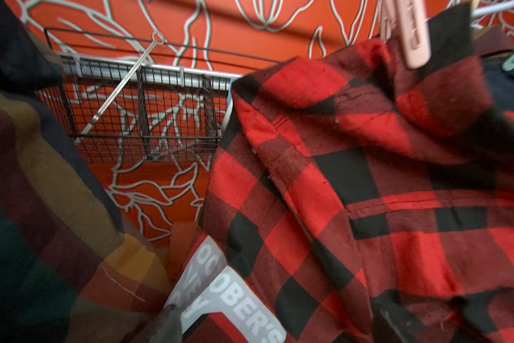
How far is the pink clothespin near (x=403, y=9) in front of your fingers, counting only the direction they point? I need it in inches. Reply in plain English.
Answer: Moving straight along its axis, the tool tip reaches the level of the pink clothespin near (x=403, y=9) after 4.0 in.
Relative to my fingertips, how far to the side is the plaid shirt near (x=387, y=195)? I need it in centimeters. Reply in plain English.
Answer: The left-right offset of the plaid shirt near (x=387, y=195) with respect to the end effector is 7.6 cm right.
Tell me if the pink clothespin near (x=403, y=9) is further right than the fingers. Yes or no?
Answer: yes
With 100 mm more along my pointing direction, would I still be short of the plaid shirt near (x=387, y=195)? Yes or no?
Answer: no
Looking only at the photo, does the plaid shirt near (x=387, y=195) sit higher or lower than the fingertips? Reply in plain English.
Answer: In the photo, the plaid shirt near (x=387, y=195) appears higher than the fingertips.
